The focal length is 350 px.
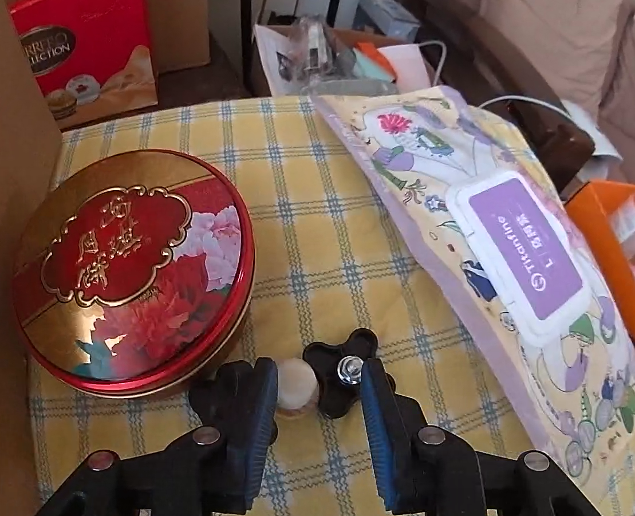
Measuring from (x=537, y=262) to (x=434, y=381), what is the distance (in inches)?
3.78

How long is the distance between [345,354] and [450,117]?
0.209 meters

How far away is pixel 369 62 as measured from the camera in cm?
55.7

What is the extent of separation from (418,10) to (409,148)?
0.736 m

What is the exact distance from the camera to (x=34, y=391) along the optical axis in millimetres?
127

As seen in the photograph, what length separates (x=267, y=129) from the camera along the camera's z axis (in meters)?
0.233

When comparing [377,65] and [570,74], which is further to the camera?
[570,74]

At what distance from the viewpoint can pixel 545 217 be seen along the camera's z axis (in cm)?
19.5

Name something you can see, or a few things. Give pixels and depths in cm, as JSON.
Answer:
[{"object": "large purple wipes pack", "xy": [493, 266], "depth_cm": 18.4}, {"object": "yellow checked tablecloth", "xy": [321, 231], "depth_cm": 19.9}, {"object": "small cream-capped bottle", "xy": [296, 377], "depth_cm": 12.9}, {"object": "metal bolt", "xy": [341, 369], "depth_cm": 14.8}]

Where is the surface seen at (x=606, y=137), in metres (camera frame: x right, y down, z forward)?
(0.642, -0.283, 0.559)

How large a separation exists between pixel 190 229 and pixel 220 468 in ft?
0.297

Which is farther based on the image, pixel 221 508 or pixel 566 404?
pixel 566 404

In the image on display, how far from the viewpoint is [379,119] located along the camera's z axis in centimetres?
24.0

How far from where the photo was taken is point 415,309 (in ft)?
0.603

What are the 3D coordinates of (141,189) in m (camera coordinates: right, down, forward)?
(-0.075, -0.030, 0.136)

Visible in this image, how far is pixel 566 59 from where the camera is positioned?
0.625 meters

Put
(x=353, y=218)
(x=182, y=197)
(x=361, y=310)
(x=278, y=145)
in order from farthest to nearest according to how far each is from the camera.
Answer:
(x=278, y=145)
(x=353, y=218)
(x=361, y=310)
(x=182, y=197)

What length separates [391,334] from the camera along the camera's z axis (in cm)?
17.4
